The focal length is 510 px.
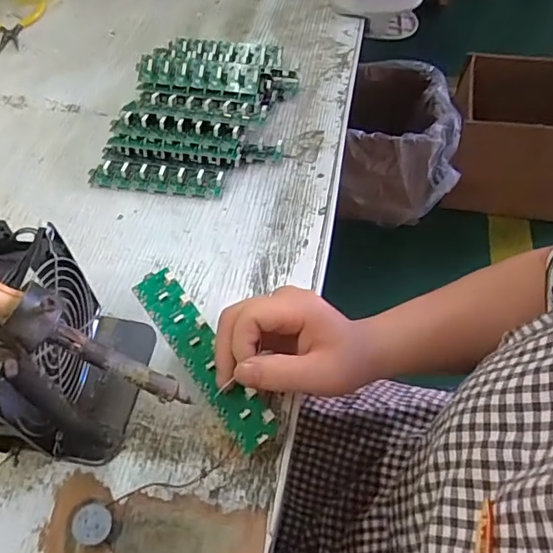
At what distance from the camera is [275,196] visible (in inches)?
19.23

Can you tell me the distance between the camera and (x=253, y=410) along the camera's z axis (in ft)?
1.140

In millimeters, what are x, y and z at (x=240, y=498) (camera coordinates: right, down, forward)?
(-25, 144, 346)

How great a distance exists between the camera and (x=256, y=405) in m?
0.350

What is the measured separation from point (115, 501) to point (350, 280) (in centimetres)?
103.1

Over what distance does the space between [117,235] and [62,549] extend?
252 millimetres

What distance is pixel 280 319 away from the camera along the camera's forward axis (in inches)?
12.90

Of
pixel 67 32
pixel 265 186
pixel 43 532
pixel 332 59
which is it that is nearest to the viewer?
pixel 43 532

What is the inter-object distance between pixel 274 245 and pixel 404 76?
3.024 ft

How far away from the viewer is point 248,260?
450 millimetres

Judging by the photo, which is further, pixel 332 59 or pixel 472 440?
pixel 332 59

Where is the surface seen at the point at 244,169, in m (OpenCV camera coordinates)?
(-0.032, -0.109, 0.505)

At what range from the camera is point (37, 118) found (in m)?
0.572

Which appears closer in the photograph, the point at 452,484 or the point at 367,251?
the point at 452,484

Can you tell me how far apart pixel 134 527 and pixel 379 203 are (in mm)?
955

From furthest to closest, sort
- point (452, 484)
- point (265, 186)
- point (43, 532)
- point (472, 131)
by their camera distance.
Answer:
point (472, 131), point (265, 186), point (43, 532), point (452, 484)

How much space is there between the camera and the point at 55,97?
23.22 inches

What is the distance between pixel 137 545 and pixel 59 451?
0.083 meters

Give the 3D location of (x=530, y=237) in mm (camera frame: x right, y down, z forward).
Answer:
(630, -101, 1296)

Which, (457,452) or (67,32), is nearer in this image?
(457,452)

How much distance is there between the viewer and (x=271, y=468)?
356 mm

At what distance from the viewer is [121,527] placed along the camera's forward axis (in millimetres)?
338

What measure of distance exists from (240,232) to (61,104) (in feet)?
0.988
